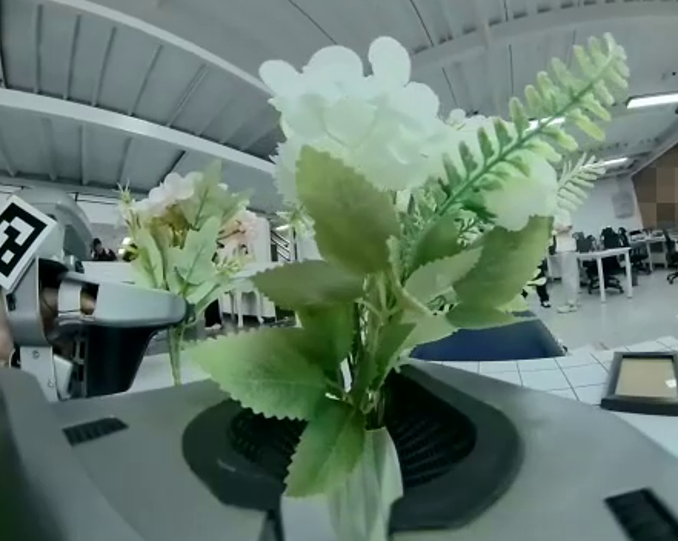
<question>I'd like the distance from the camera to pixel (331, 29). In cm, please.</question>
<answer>131.7</answer>
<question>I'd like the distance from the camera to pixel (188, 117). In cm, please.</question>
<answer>99.0</answer>
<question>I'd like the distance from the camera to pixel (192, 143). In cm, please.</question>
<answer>65.1</answer>
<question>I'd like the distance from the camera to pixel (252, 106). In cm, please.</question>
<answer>100.5</answer>
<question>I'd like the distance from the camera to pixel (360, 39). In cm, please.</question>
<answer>142.0</answer>
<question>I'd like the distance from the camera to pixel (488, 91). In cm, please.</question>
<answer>197.0</answer>
